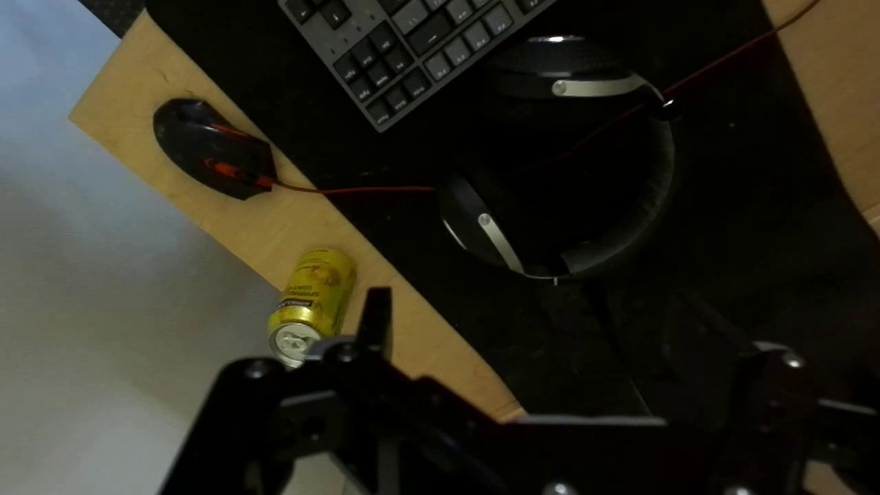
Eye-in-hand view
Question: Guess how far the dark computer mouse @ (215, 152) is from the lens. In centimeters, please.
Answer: around 45.1 cm

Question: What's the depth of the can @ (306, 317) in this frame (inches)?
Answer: around 17.3 in

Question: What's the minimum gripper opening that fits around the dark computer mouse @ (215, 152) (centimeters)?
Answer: around 6.0 cm

